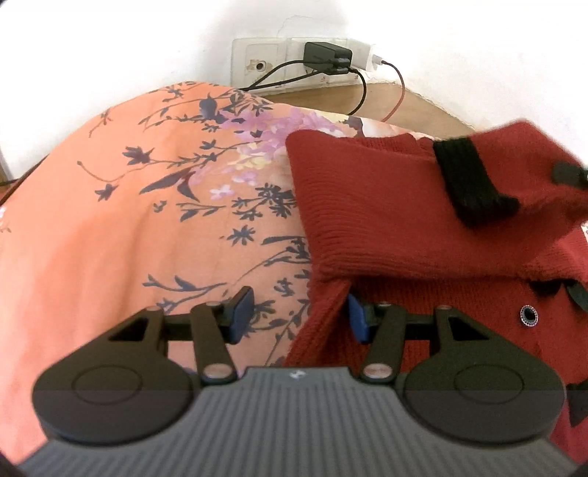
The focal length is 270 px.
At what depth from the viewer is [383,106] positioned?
442mm

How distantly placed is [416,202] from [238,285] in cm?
14.0

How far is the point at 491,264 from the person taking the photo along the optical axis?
0.17m

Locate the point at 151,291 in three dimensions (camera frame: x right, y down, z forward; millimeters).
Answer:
(-96, 41, 156)

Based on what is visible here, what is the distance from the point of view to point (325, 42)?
0.38 meters

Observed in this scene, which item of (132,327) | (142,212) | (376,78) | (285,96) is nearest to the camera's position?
(132,327)

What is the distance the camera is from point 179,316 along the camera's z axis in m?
0.09

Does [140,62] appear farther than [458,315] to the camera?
Yes

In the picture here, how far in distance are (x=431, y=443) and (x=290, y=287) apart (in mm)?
148

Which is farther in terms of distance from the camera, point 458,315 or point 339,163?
point 339,163

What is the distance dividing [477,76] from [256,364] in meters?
0.61

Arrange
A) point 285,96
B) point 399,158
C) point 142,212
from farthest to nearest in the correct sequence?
point 285,96 → point 399,158 → point 142,212

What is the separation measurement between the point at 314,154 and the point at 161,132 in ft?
0.54

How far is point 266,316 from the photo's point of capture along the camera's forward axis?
0.532 ft

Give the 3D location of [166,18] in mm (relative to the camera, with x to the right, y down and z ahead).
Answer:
(-156, -245, 219)

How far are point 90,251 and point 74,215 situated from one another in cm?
5.0

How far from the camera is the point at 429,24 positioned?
0.42m

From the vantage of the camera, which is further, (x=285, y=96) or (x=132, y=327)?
(x=285, y=96)

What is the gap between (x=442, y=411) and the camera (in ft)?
0.14

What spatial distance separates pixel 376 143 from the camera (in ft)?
0.95

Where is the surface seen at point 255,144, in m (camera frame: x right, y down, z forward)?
(-0.046, -0.087, 0.273)

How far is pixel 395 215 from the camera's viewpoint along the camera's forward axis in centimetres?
18.2

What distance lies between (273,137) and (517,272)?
0.28 m
